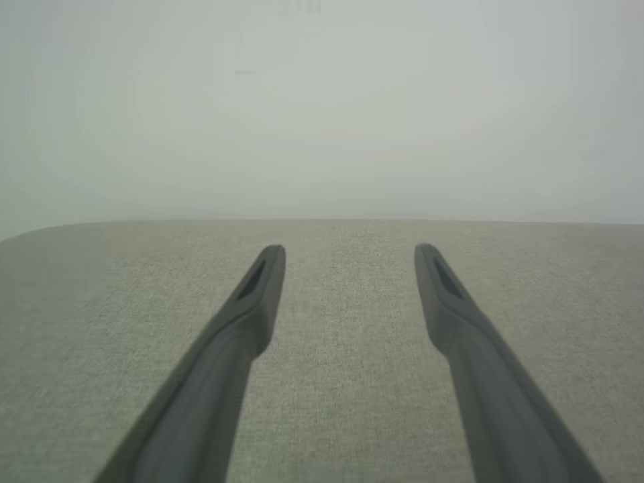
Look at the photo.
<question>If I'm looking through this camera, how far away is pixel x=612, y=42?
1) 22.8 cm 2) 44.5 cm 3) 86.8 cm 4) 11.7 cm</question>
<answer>2) 44.5 cm</answer>
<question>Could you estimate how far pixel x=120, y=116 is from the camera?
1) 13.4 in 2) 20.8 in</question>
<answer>2) 20.8 in</answer>
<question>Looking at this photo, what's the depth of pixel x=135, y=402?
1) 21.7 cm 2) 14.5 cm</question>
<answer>1) 21.7 cm</answer>
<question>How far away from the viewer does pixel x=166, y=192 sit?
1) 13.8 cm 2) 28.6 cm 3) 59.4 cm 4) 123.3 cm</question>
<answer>3) 59.4 cm</answer>
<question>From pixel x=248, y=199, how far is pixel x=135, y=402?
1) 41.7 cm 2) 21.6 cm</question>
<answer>1) 41.7 cm</answer>
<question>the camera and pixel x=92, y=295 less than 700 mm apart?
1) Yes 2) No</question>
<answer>1) Yes</answer>
